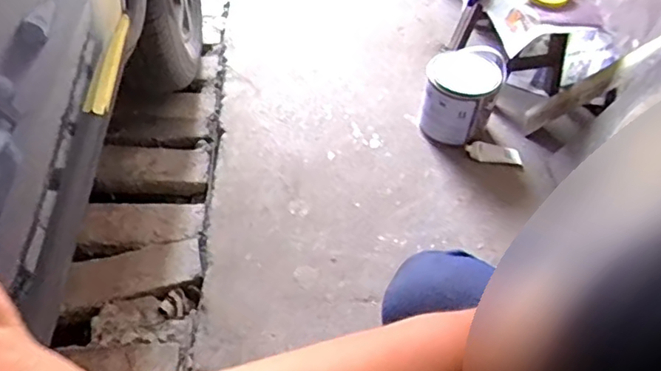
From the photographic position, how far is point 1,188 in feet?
4.417

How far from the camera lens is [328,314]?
1.020m

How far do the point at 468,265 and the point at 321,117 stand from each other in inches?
35.55

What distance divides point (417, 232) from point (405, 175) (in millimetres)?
161

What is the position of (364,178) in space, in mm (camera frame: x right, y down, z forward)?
(75, -16, 1277)

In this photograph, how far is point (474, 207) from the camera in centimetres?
121.6

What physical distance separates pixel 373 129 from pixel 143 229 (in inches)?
23.11

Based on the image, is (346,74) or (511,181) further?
(346,74)

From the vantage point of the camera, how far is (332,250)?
1.136 meters

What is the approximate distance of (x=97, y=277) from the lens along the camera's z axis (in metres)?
1.094

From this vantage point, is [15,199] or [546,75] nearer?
[15,199]

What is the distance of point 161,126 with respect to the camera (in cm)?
146.9

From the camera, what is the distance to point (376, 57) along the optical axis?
5.343ft

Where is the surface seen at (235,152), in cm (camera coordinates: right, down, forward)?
(-21.9, -7.6, 131.1)

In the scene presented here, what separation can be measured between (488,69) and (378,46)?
403 mm

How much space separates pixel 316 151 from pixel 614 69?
2.234 ft

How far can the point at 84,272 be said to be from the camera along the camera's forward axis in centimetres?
109.0

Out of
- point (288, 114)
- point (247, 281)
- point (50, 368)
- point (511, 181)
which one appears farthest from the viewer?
point (288, 114)

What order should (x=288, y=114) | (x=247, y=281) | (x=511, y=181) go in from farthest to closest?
(x=288, y=114) > (x=511, y=181) > (x=247, y=281)

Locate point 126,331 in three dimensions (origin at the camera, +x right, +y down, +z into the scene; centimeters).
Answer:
(-37.1, 26.5, 102.8)

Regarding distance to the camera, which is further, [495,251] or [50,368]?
[495,251]

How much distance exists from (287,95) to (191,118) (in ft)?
0.869

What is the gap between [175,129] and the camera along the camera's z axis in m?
1.469
